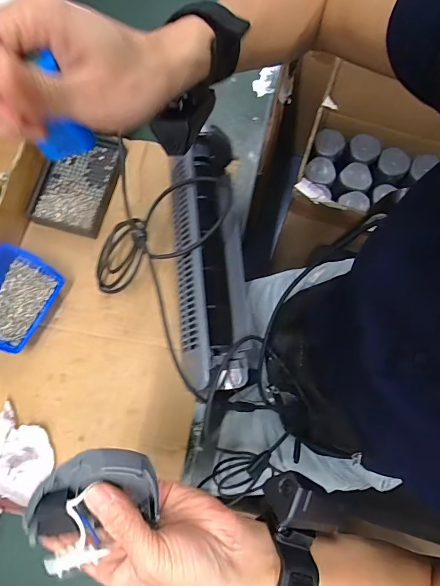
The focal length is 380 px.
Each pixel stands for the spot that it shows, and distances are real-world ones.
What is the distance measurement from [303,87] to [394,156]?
29.6 cm

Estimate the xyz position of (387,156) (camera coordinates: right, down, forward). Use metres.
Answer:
(0.435, -0.356, 0.997)

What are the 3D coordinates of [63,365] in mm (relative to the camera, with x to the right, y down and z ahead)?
(-187, 87, 445)

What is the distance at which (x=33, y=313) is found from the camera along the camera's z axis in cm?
45.0

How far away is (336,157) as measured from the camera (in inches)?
39.68

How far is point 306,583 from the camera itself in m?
0.261

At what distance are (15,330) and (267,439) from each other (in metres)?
0.384

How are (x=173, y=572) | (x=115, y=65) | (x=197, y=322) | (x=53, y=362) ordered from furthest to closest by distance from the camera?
(x=53, y=362) → (x=197, y=322) → (x=173, y=572) → (x=115, y=65)

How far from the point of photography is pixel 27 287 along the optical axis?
45.7 centimetres

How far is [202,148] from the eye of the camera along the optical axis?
45.1 cm

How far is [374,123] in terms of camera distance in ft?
3.159

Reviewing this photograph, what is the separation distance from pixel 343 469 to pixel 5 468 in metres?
0.437

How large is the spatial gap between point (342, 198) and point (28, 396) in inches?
31.52

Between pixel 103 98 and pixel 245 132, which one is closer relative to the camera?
pixel 103 98

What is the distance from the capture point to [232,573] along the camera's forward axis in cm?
23.7

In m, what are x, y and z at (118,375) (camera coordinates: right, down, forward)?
(-0.119, 0.097, 0.441)

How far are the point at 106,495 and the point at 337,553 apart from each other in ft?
0.625

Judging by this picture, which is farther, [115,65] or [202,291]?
[202,291]

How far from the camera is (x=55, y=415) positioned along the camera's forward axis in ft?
1.412

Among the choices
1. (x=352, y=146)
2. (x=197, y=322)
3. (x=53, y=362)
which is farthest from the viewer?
(x=352, y=146)

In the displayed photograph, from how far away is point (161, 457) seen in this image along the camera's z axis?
419mm

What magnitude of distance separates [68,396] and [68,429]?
3.7 cm

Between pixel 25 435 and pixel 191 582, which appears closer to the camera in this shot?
pixel 191 582
